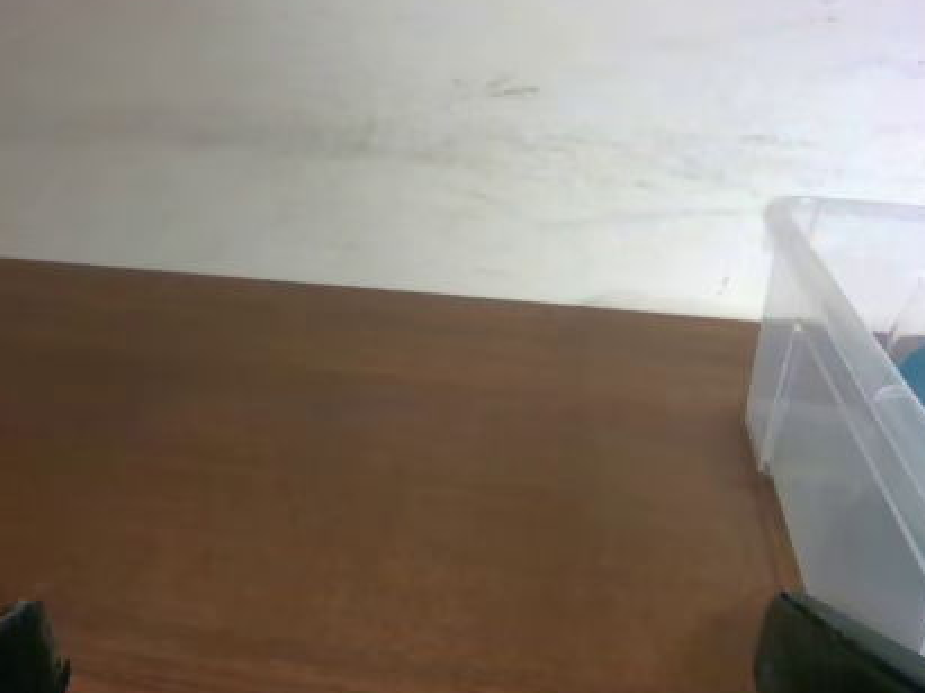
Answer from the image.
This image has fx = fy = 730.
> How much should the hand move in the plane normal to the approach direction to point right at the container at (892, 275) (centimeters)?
27.9 cm to the right, then 6.1 cm down.
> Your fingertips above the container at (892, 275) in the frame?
No.
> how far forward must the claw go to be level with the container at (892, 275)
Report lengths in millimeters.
Approximately 338 mm.
